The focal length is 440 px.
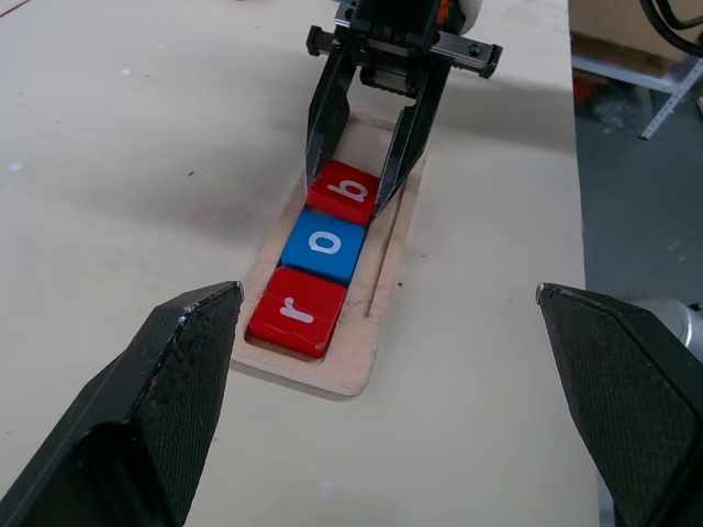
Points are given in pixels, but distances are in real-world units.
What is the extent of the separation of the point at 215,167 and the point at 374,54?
0.319 ft

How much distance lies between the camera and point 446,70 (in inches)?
7.97

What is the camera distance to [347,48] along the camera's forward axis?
0.207 meters

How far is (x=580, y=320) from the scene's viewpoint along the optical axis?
8.5cm

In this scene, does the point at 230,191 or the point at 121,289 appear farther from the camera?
the point at 230,191

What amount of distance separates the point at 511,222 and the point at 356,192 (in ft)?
0.279

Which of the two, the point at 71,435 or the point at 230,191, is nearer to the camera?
the point at 71,435

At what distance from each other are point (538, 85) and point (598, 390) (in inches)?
11.95

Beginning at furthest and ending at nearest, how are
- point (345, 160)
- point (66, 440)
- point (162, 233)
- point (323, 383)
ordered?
1. point (345, 160)
2. point (162, 233)
3. point (323, 383)
4. point (66, 440)

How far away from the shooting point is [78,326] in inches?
6.41

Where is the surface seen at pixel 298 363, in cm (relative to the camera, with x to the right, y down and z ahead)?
(-2.0, 3.7, 16.4)

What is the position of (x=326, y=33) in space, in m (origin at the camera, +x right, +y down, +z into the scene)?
(-0.013, -0.121, 0.223)

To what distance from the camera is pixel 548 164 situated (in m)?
0.263

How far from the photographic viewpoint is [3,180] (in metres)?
0.199

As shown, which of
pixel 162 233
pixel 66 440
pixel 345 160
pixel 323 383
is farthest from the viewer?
pixel 345 160

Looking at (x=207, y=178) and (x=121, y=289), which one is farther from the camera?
(x=207, y=178)

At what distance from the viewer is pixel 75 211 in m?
0.196

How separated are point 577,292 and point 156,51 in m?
0.292

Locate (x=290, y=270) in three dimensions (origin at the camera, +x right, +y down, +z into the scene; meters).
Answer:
(-0.026, 0.002, 0.184)

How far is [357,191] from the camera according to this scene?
0.210 metres

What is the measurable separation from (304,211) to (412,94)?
85 mm

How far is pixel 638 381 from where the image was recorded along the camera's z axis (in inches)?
2.66

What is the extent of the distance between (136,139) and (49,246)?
76 millimetres
